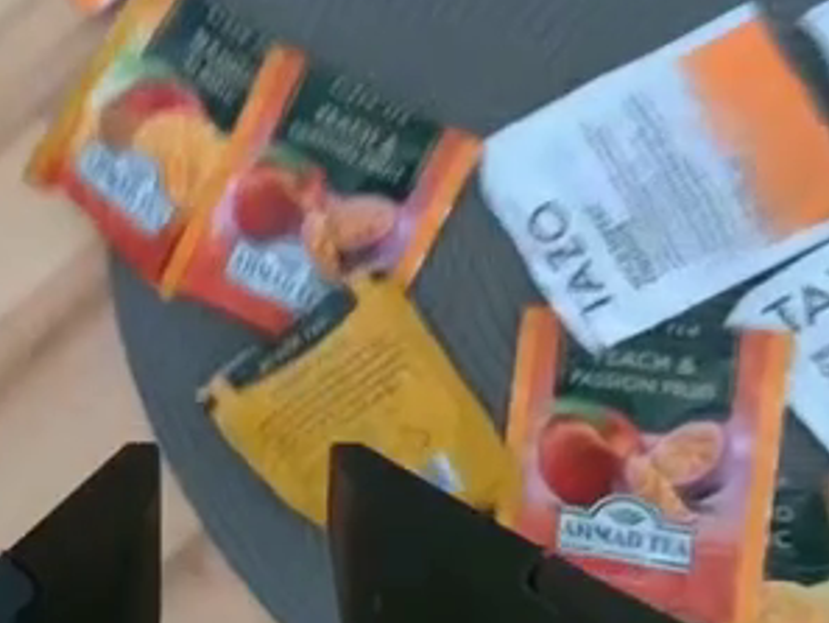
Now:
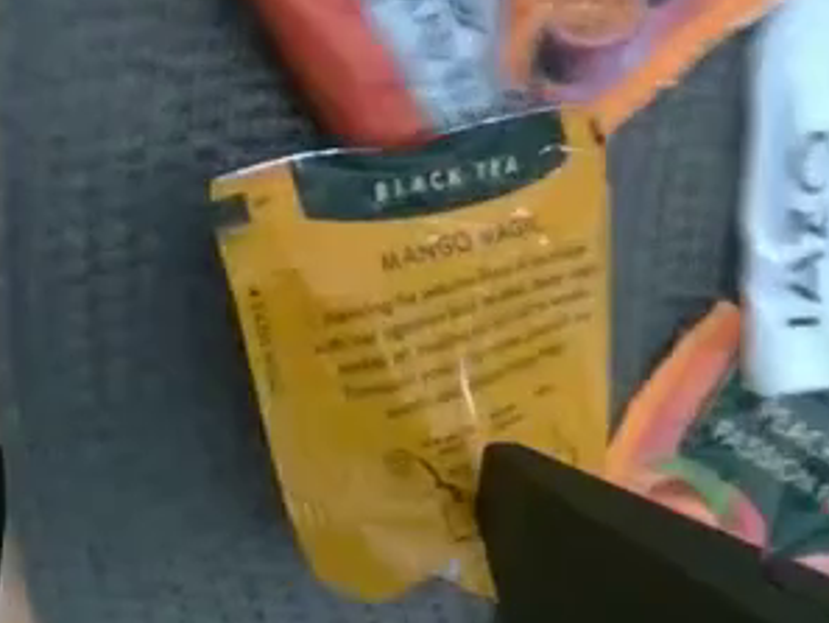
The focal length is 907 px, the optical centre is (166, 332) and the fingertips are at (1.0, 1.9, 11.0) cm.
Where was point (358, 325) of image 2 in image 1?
[273, 424]
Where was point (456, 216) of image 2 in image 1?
[302, 357]
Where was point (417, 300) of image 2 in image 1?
[297, 401]
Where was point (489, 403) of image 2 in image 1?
[352, 430]
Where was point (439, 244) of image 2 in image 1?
[298, 373]
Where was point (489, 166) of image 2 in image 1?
[311, 329]
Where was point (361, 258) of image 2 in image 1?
[264, 396]
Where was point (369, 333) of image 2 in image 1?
[279, 425]
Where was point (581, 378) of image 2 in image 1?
[406, 396]
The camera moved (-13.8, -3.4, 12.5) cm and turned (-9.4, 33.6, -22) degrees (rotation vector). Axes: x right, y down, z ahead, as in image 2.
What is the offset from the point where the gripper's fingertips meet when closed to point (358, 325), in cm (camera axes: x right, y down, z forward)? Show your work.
In image 1: (273, 424)
Lens distortion: small
With the camera's turn undone = (273, 424) rotated by (9.4, -33.6, 22) degrees = (-298, 201)
Shift in x = -298 - 358 = -656 px
Pixels from centre = -298 - 166 = -464 px
Depth = (focal length * move right - pixels from centre * move ahead) / shift = (907 * (-13.8) - (-464) * 12.5) / (-656) = (-12516.6 - (-5800)) / (-656) = -6716.6 / (-656) = 10.2 cm
Right of the camera = (x - centre x) * depth / focal length = (358 - 166) * 10.2 / 907 = 2.2 cm
Down from the camera = (y - centre y) * depth / focal length = (325 - 332) * 10.2 / 907 = -0.1 cm
Offset = (right, down, depth) - fingertips = (2.2, -0.1, 10.2) - (1.0, 1.9, 11.0) = (1.2, -2.0, -0.8) cm
If I closed now, would that point be between the fingertips? no
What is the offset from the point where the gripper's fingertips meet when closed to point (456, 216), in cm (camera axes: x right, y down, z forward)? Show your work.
In image 1: (302, 357)
Lens distortion: small
With the camera's turn undone = (302, 357) rotated by (9.4, -33.6, 22) degrees = (-236, 145)
Shift in x = -236 - 456 = -692 px
Pixels from centre = -236 - 166 = -402 px
Depth = (focal length * move right - pixels from centre * move ahead) / shift = (907 * (-13.8) - (-402) * 12.5) / (-692) = (-12516.6 - (-5025)) / (-692) = -7491.6 / (-692) = 10.8 cm
Right of the camera = (x - centre x) * depth / focal length = (456 - 166) * 10.8 / 907 = 3.5 cm
Down from the camera = (y - centre y) * depth / focal length = (216 - 332) * 10.8 / 907 = -1.4 cm
Offset = (right, down, depth) - fingertips = (3.5, -1.4, 10.8) - (1.0, 1.9, 11.0) = (2.5, -3.3, -0.2) cm
If I closed now, would that point be between the fingertips? no
